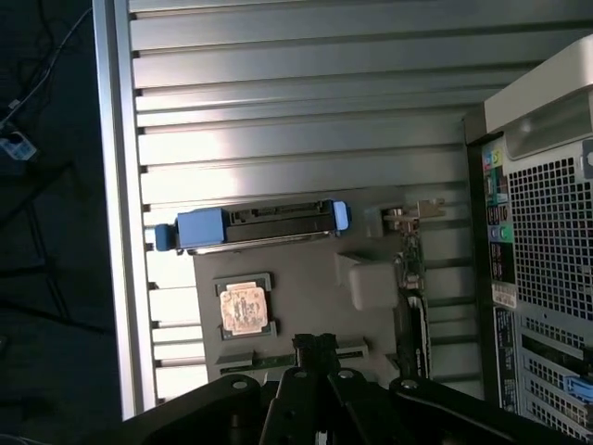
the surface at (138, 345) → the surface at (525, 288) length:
371 millimetres.
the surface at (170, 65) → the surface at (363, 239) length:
267 millimetres.
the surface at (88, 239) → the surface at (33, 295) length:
264 millimetres.
